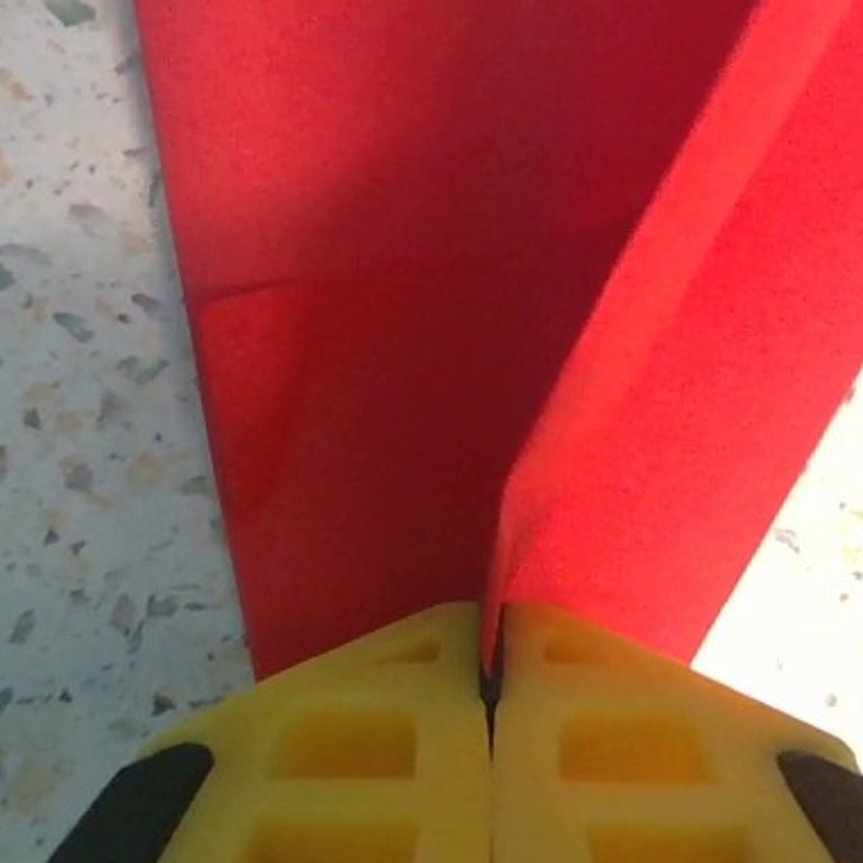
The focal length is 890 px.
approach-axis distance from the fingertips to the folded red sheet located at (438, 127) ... 0.025 m
